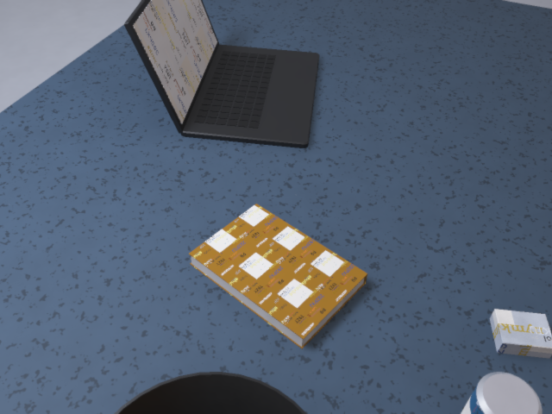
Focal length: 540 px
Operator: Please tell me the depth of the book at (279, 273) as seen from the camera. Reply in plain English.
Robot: About 68.8 cm.
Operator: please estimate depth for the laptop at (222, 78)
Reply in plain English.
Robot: 105.0 cm, roughly.
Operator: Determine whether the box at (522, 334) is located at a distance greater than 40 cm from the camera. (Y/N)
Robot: Y.
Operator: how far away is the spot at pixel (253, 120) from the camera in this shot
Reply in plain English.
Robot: Approximately 95.0 cm.
